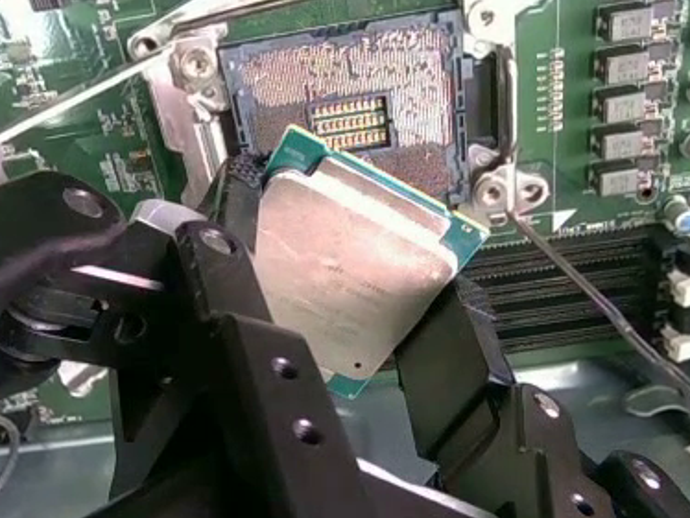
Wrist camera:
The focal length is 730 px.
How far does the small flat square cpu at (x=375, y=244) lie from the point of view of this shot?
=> Roughly 5.8 in.
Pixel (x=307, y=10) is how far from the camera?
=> Roughly 7.0 in.
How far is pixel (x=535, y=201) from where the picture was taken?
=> Roughly 8.2 in.
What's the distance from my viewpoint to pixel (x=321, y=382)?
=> Roughly 3.6 in.
